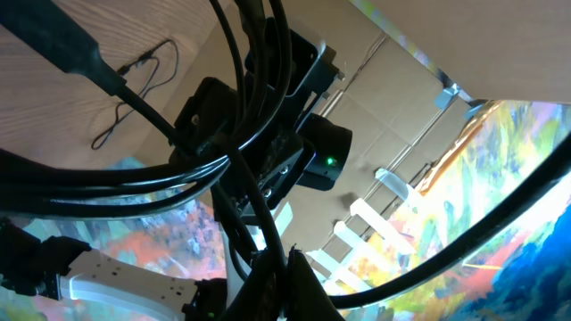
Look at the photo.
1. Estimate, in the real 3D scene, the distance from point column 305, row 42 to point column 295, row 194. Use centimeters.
Roughly 85 centimeters.
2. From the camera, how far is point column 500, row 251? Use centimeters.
Roughly 112 centimeters.
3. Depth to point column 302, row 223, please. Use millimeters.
Roughly 1047 millimeters.
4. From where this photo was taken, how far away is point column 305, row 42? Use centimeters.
Roughly 18 centimeters.
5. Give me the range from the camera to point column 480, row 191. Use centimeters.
Roughly 101 centimeters.
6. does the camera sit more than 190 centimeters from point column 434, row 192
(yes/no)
No.
